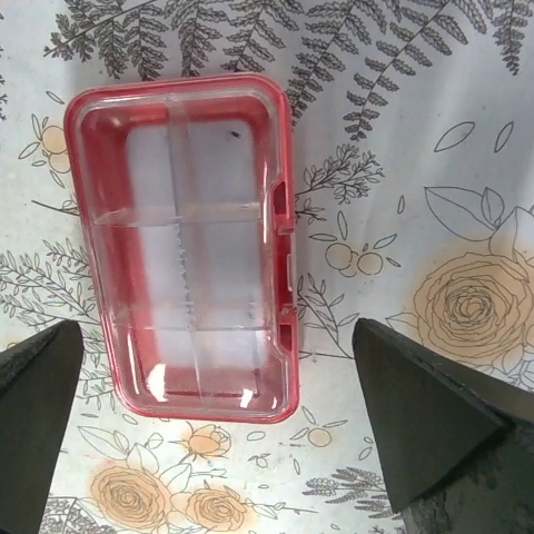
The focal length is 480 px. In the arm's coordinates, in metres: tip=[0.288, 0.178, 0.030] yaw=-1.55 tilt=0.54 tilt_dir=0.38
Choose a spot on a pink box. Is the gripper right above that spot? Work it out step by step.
Pink box: pixel (183, 246)
Spot straight below the gripper: (230, 301)
Offset right in the image ≈ -0.018 m
Offset up in the image ≈ 0.018 m
Image right, in the arm's axes = (cos(yaw), sin(yaw)) = (cos(-1.55), sin(-1.55)) = (0.021, -1.000)
Image up, in the arm's axes = (-sin(yaw), cos(yaw)) = (1.000, 0.021)
Move = offset right × image right + offset up × image up = -0.018 × (0.021, -1.000) + 0.018 × (1.000, 0.021) = (0.018, 0.018) m
Target = tip + move = (0.288, 0.178) + (0.018, 0.018) = (0.306, 0.196) m
Length of the move = √(0.018² + 0.018²) = 0.025 m
Lined up (within 0.02 m)? 0.025 ≥ 0.02, so no
